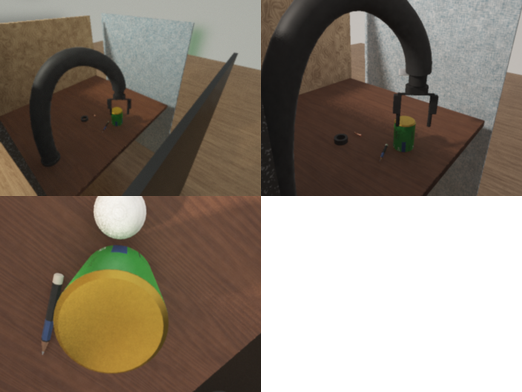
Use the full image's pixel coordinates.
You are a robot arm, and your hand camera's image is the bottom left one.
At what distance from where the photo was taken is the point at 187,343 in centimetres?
28.2

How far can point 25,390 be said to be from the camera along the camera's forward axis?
0.301 m

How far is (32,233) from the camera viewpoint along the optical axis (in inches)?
9.36

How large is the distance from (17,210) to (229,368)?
67.9cm

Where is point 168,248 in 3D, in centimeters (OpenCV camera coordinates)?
(3.8, -4.6, 24.5)

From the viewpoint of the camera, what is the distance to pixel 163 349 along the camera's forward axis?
11.17 inches

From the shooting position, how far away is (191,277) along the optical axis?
25.5cm

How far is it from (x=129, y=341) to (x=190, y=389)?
191 millimetres

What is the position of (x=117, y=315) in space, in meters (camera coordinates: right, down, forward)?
(-0.008, 0.013, 0.148)

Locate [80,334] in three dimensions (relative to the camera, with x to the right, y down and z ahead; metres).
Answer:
(-0.031, 0.025, 0.152)

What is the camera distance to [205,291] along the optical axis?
0.855 feet

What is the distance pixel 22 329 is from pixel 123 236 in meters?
0.161

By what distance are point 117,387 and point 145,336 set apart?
0.575 feet

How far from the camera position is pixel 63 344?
15.4 centimetres

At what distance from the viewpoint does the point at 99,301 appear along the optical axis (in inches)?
5.70

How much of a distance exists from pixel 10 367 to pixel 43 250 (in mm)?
150

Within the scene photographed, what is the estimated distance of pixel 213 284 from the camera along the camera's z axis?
0.847 ft
